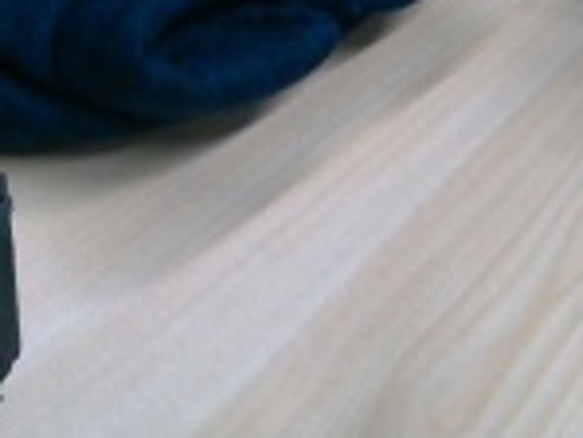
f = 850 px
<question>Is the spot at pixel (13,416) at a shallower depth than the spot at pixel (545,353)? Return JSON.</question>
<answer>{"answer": true}</answer>
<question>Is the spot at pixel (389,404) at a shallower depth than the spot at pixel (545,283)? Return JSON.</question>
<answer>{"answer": true}</answer>
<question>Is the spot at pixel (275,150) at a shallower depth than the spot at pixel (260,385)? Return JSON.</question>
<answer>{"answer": false}</answer>
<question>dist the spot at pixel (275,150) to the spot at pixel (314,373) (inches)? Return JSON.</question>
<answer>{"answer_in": 2.5}</answer>
